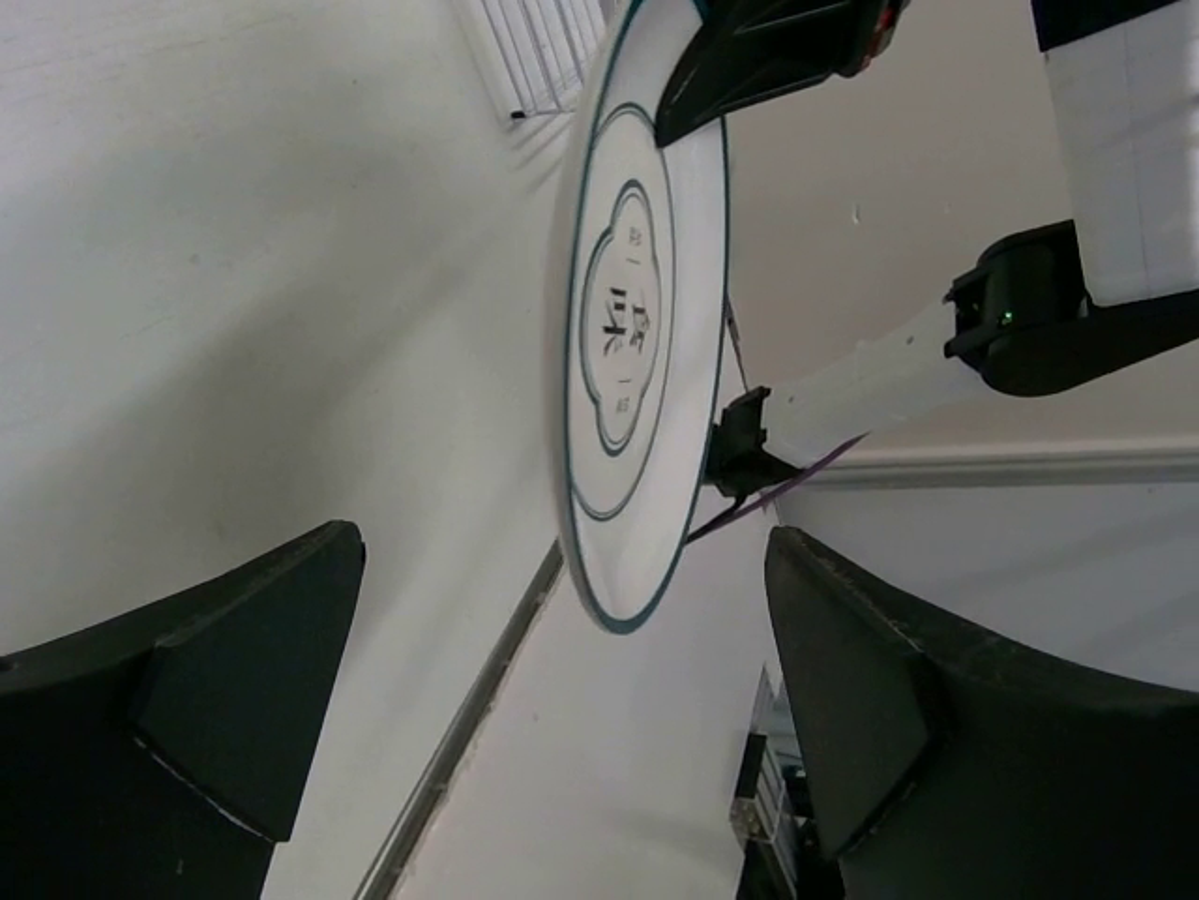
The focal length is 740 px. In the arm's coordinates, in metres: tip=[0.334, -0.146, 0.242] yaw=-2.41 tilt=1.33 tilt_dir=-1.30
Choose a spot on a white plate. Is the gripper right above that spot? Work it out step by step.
White plate: pixel (639, 244)
Going straight down, the gripper lands at: (10, 556)
Offset right in the image ~ 0.063 m
Offset up in the image ~ 0.094 m
Image right, in the arm's axes = (cos(yaw), sin(yaw)) = (cos(-2.41), sin(-2.41)) = (-0.744, -0.668)
Image up, in the arm's axes = (-sin(yaw), cos(yaw)) = (0.668, -0.744)
Move = offset right * image right + offset up * image up = 0.063 * (-0.744, -0.668) + 0.094 * (0.668, -0.744) = (0.016, -0.112) m
Target = tip + move = (0.334, -0.146) + (0.016, -0.112) = (0.350, -0.258) m
Length of the move = sqrt(0.016**2 + (-0.112)**2) = 0.113 m
Lined up (within 0.02 m)? 0.113 >= 0.02, so no
